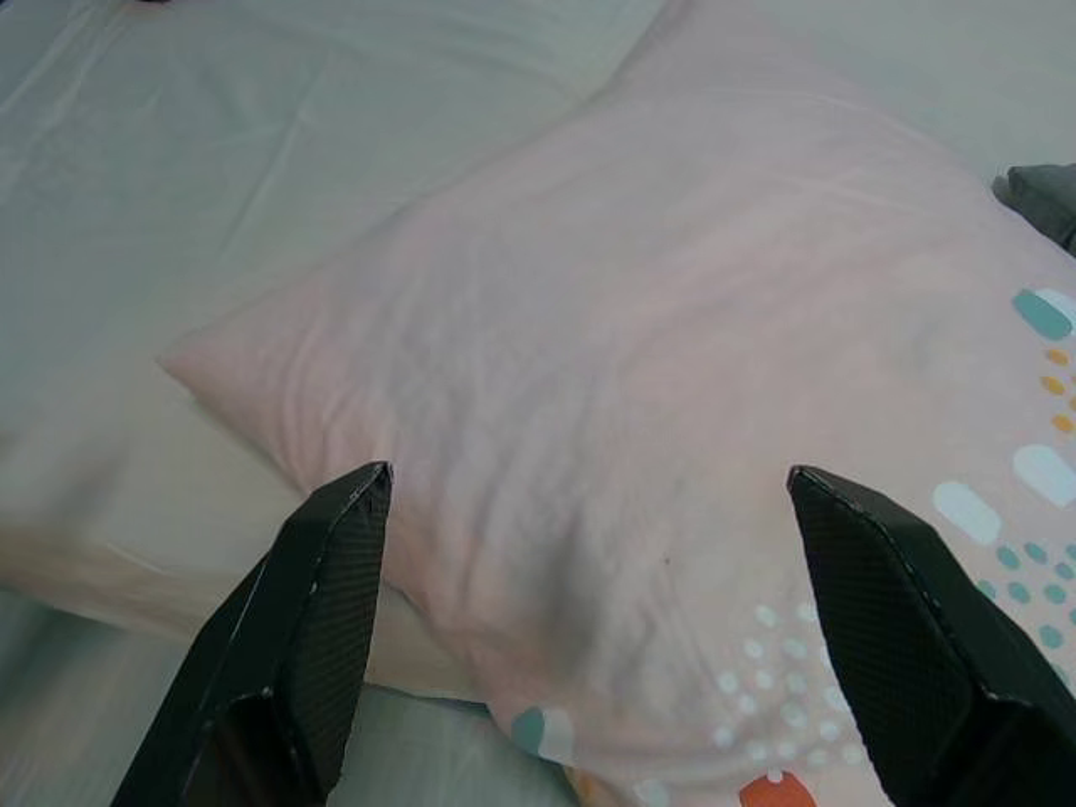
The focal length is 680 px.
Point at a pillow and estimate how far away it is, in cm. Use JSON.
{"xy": [730, 281], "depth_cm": 27.3}
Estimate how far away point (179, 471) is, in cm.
41.7
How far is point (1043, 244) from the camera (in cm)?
29.4
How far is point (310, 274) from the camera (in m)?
0.31
